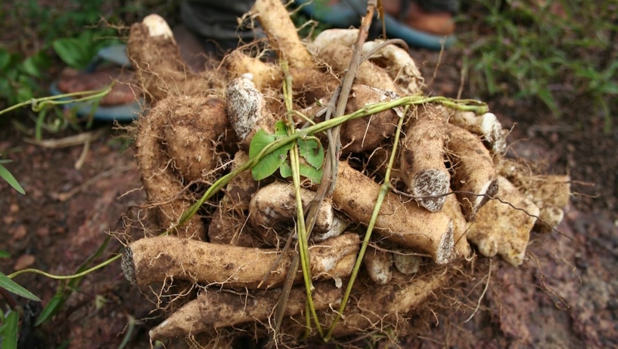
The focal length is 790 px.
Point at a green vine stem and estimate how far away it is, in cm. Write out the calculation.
Position in the image: (298, 204)
Edges: (284, 63), (322, 336)
Span in pixels = sqrt((322 - 284)^2 + (336 - 63)^2) = 276 px
True span: about 24.2 cm
Distance = focal length * true span / span in pixels = 790 * 24.2 / 276 = 69.3 cm
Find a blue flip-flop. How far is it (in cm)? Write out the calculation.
Position in the image: (111, 110)
Edges: (101, 119), (112, 45)
Span in pixels = sqrt((112 - 101)^2 + (119 - 45)^2) = 75 px
True span: about 11.2 cm
Distance = focal length * true span / span in pixels = 790 * 11.2 / 75 = 118.0 cm
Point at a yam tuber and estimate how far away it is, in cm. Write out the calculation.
Position in the image: (231, 261)
Edges: (123, 263), (353, 261)
Span in pixels = sqrt((353 - 123)^2 + (263 - 261)^2) = 230 px
True span: about 20.8 cm
Distance = focal length * true span / span in pixels = 790 * 20.8 / 230 = 71.4 cm
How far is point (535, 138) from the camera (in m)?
1.156
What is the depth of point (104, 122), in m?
1.205
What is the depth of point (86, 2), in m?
1.288
